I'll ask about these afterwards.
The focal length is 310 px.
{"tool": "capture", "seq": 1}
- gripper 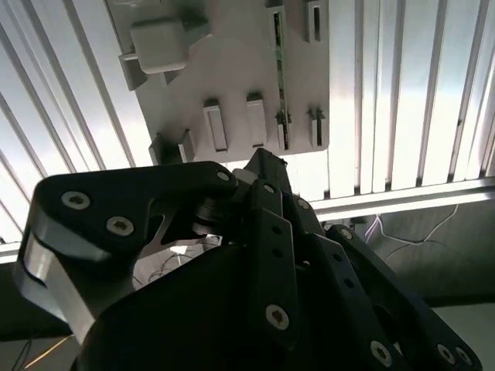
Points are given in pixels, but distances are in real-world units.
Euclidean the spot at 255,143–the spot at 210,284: 28.3 cm
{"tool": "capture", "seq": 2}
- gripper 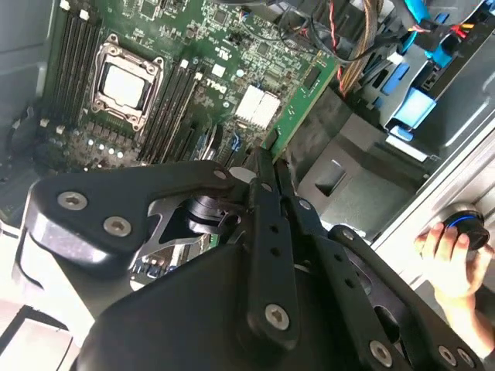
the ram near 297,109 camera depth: 16.0 cm
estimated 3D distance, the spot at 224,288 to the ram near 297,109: 11.2 cm
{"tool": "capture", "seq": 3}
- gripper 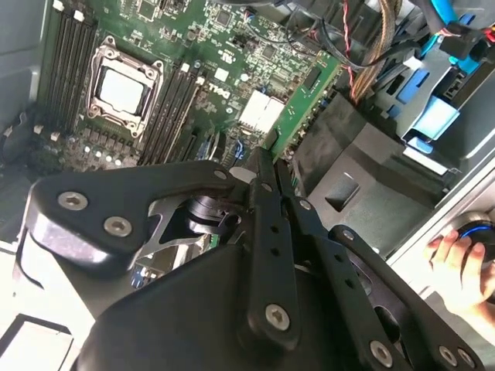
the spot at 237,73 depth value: 34.8 cm
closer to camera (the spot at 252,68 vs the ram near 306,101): The ram near 306,101
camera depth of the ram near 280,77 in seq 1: 31.9 cm
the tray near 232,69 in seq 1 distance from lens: 31.7 cm
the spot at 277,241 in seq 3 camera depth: 9.0 cm
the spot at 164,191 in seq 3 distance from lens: 9.4 cm
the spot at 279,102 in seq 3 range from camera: 35.9 cm
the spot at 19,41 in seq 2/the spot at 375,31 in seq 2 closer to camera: The spot at 375,31 in seq 2
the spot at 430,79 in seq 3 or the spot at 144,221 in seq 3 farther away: The spot at 430,79 in seq 3
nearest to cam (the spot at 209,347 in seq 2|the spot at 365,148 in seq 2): The spot at 209,347 in seq 2
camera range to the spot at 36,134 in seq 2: 40.8 cm
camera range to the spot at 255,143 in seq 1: 34.9 cm
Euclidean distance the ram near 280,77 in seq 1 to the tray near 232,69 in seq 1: 5.0 cm
